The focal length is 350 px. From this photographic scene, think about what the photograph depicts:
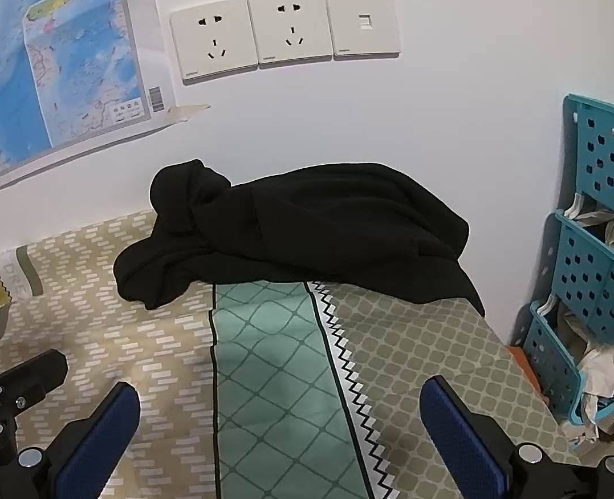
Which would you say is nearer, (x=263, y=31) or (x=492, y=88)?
(x=263, y=31)

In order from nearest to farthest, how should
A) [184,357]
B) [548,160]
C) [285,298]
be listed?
[184,357] < [285,298] < [548,160]

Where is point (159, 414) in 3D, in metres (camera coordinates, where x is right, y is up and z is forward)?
(-0.103, -0.115, 0.213)

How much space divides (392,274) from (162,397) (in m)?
0.209

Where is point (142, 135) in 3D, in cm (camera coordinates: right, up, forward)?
(-19.0, 14.0, 37.2)

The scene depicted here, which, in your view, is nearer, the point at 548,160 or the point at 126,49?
the point at 126,49

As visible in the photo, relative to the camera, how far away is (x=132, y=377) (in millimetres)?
242

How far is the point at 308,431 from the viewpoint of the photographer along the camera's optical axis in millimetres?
197

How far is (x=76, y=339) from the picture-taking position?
0.285m

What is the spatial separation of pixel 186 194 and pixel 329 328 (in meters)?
0.190

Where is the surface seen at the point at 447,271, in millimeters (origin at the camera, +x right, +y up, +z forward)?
(129, -18, 304)

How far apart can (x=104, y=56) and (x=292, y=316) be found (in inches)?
13.96

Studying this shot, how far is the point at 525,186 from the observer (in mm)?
509

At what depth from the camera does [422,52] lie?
381 mm

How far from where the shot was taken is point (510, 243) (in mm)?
560

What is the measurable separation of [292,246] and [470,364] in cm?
17.1

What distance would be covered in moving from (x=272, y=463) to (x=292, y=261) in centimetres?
16.8

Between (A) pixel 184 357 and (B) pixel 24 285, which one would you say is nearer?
(A) pixel 184 357

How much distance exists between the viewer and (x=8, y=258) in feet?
1.262

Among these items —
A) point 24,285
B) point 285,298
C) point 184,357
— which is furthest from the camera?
point 24,285

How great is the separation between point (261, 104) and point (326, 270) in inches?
8.51

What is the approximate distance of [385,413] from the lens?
0.200 meters

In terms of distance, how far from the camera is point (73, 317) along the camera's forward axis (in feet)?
1.027
